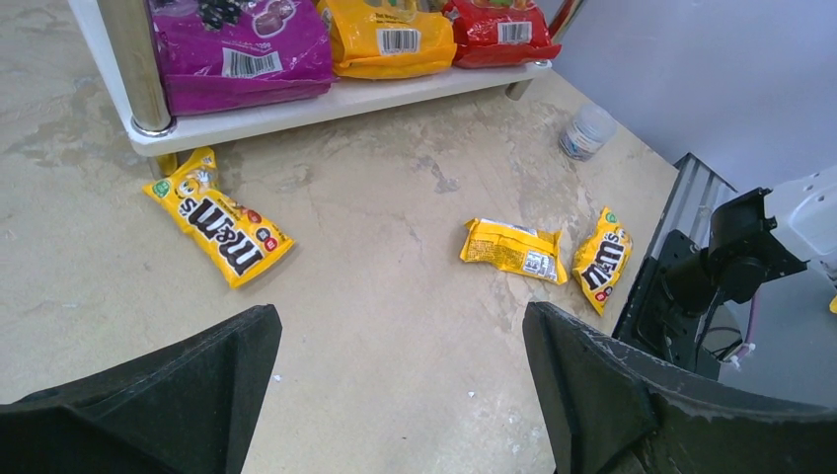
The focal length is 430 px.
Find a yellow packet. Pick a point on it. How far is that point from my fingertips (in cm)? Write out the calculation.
Where the fingertips would meet: at (402, 313), depth ≈ 14.8 cm
Yellow packet: at (242, 241), depth ≈ 34.8 cm
Forward = object depth − fingertip depth = 34.8 − 14.8 = 20.0 cm
Right of the fingertips ≈ -14.3 cm
Down from the fingertips ≈ -2.5 cm
Straight-line distance = √(forward² + right² + down²) = √(20.0² + (-14.3)² + (-2.5)²) = 24.7 cm
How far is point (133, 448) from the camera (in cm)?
7.4
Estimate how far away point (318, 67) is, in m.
0.348
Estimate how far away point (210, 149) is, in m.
0.405
